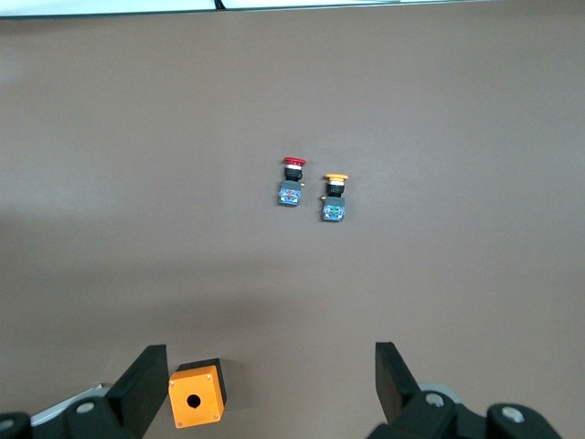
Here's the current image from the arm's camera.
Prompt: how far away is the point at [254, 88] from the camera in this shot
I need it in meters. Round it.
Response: 0.60m.

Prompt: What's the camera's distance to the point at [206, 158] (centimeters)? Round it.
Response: 61cm.

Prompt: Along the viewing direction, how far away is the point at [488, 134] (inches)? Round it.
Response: 24in.

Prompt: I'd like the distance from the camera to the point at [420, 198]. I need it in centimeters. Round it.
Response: 61cm.

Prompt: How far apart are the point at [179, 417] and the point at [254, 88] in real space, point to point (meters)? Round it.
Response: 0.55m.

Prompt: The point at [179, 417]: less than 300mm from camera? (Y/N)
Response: N.

